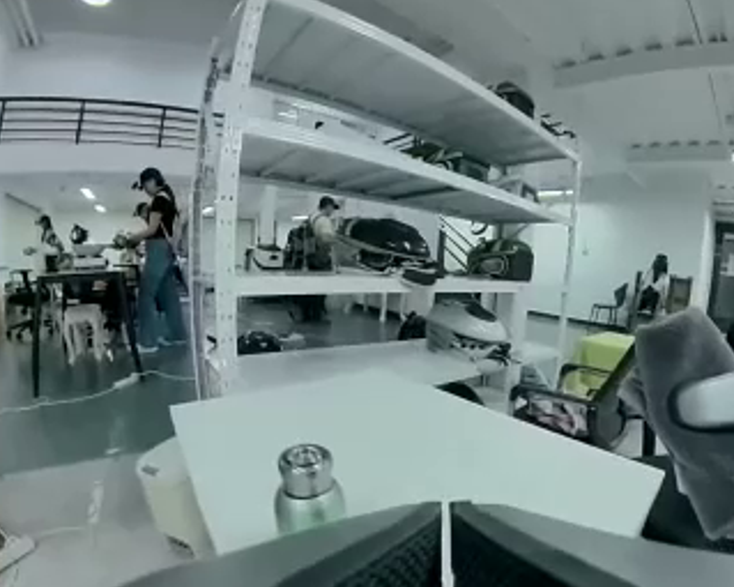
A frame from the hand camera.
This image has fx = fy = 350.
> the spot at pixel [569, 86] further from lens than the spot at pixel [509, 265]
yes
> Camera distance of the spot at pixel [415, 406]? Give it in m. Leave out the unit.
0.8
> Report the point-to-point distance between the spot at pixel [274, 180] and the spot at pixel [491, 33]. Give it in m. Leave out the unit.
2.0
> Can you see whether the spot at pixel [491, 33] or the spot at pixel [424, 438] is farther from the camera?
spot at pixel [491, 33]
